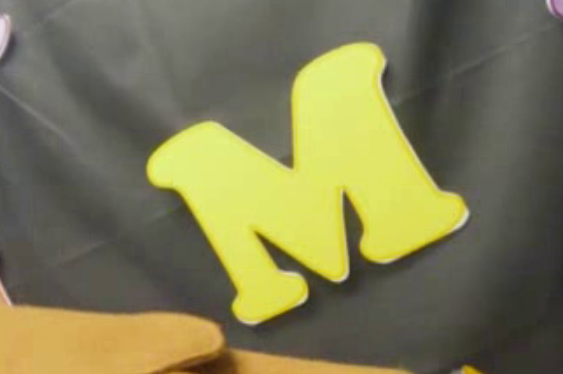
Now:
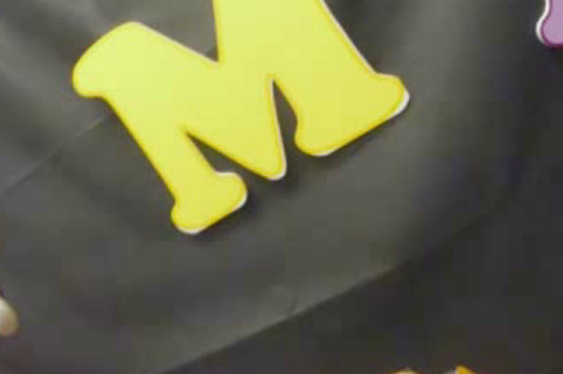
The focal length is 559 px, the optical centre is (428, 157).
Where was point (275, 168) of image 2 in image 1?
[338, 272]
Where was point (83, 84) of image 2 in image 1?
[156, 175]
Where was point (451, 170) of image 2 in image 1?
[504, 280]
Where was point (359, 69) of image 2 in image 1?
[424, 186]
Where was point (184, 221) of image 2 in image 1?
[244, 312]
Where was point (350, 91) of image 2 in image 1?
[415, 206]
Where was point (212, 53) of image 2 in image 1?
[287, 160]
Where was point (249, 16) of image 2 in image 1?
[325, 129]
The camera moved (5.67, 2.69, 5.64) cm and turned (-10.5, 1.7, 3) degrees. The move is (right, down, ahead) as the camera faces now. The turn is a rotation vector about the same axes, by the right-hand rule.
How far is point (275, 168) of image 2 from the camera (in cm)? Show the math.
In image 1: (338, 272)
Lens distortion: too large to triangulate
Depth ~ 68.0 cm
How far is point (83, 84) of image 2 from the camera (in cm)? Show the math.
In image 1: (156, 175)
Lens distortion: too large to triangulate
Depth ~ 62.5 cm
